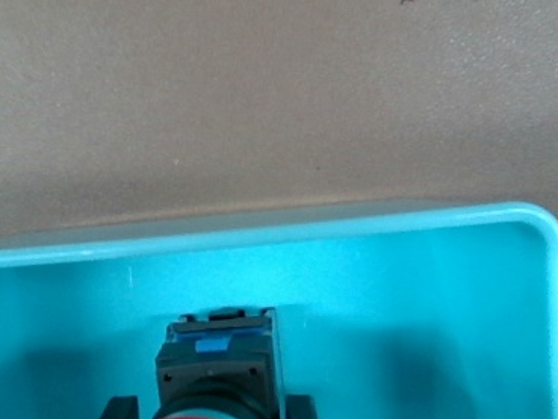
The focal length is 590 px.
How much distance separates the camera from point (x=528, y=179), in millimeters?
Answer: About 174 mm.
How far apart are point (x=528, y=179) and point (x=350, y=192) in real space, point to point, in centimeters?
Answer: About 5.2 cm.
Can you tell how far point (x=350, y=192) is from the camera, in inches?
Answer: About 6.9 in.
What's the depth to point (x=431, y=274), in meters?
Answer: About 0.172 m.
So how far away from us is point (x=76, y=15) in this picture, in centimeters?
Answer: About 16.8 cm.
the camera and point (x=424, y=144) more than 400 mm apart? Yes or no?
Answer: No.
